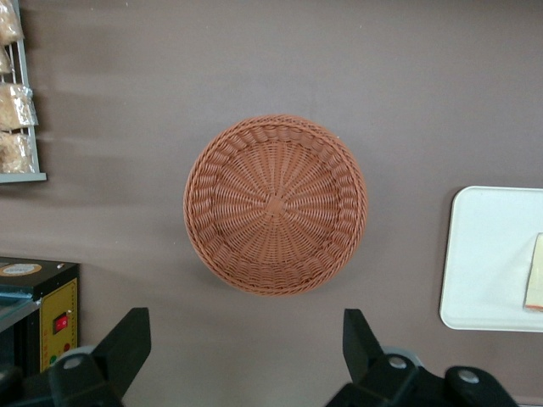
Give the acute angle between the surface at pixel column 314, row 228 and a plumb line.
88°
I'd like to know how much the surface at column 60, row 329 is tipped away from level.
89°
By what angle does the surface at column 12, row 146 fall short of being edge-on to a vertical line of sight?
76°
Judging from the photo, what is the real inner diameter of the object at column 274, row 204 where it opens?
0.27 m
